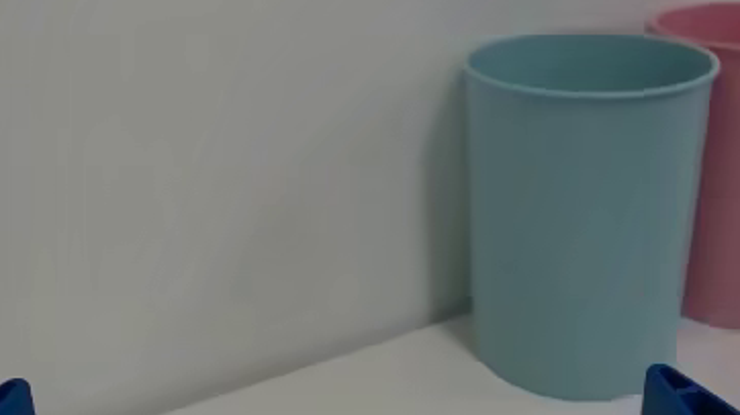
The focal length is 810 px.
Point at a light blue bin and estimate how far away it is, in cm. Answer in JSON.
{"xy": [583, 187], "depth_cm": 48.9}
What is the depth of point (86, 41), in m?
0.47
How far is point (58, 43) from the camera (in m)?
0.47
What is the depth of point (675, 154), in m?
0.49
